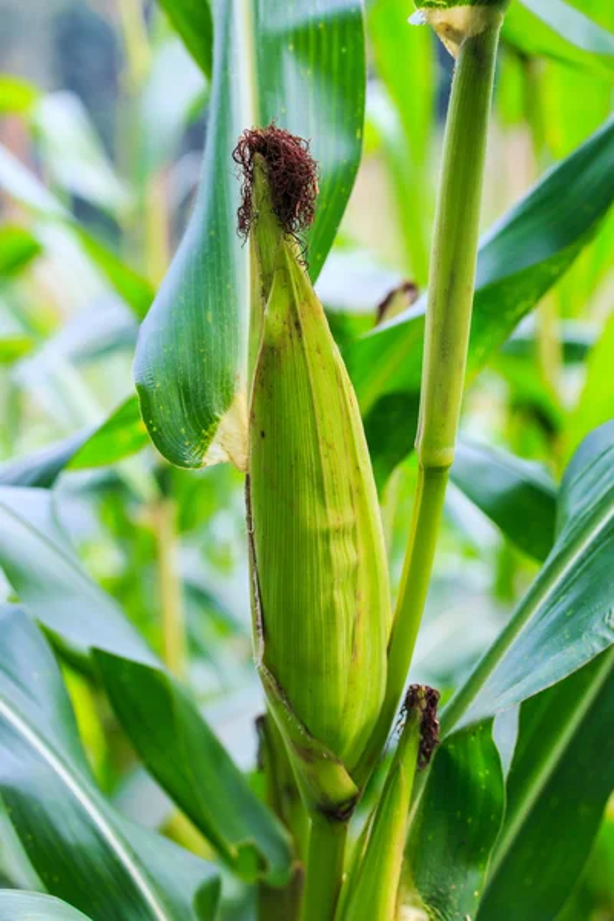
Input: Can I get the width of the brown corn silk tuft seen at (281, 178)?
(a) 2.9 cm
(b) 5.8 cm
Output: a
Input: What is the distance between the drooping leaf seen at (456, 825) and the thick green stalk seen at (441, 349), measured point to point?
(a) 19.3 cm
(b) 9.2 cm
Output: a
Input: Along whichever side is longest, how long is the green husk seen at (312, 527)?
(a) 15.2 cm
(b) 25.1 cm
Output: b
